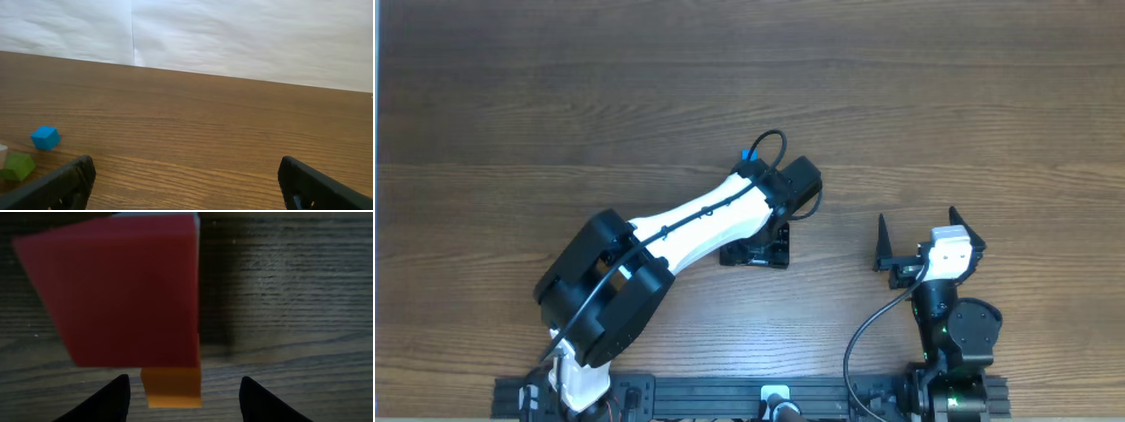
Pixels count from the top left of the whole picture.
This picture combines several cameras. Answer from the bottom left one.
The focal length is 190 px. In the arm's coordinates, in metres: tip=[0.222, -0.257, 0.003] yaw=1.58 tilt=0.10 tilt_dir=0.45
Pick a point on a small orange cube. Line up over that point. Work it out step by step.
Small orange cube: pixel (172, 386)
Where the gripper would land: (183, 387)
Gap right in the image ≈ -0.004 m
Gap up in the image ≈ 0.013 m
Image right, in the arm's axes = (cos(yaw), sin(yaw)) = (cos(1.58), sin(1.58)) = (-0.009, 1.000)
Image up, in the arm's axes = (-sin(yaw), cos(yaw)) = (-1.000, -0.009)
Move = gap right * image right + gap up * image up = -0.004 * (-0.009, 1.000) + 0.013 * (-1.000, -0.009) = (-0.013, -0.004) m
Target = tip + move = (0.222, -0.257) + (-0.013, -0.004) = (0.209, -0.261) m
Distance to move = sqrt((-0.013)^2 + (-0.004)^2) = 0.014 m
Lined up to begin with (within 0.02 m)? 0.014 < 0.02, so yes
